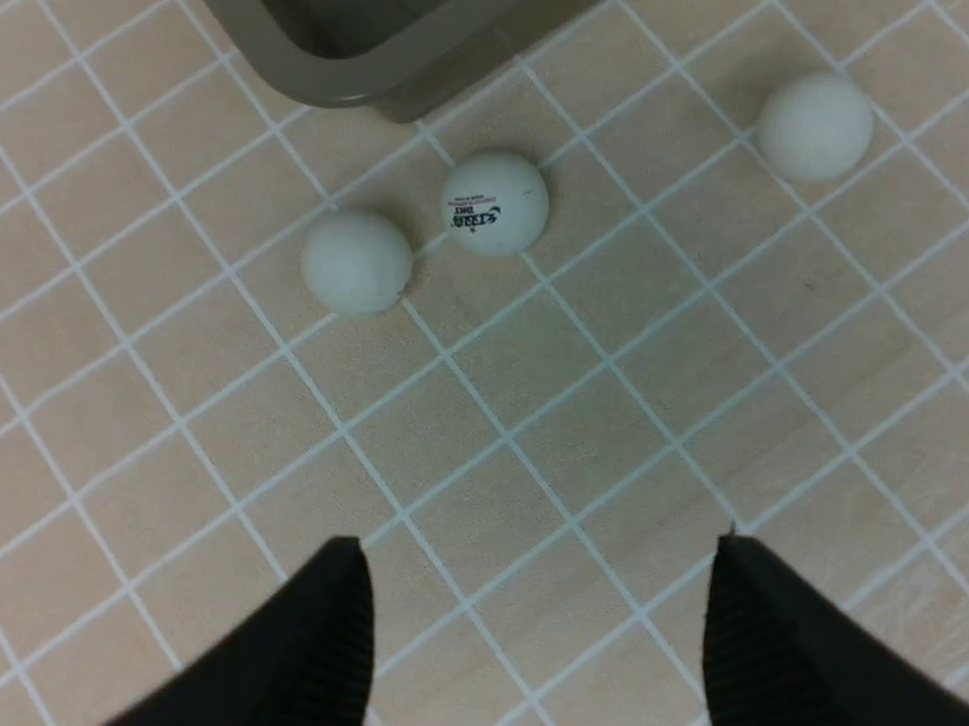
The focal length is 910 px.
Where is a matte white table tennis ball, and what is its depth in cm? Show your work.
Pixel: (355, 260)
Edges: (301, 262), (412, 262)
Apparent span = 412 - 301 = 111 px
Real span ≈ 3.9 cm
Depth = focal length · real span / apparent span = 910 · 3.9 / 111 = 32.0 cm
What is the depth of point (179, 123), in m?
0.373
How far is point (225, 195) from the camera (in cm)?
36.5
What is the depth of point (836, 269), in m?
0.343
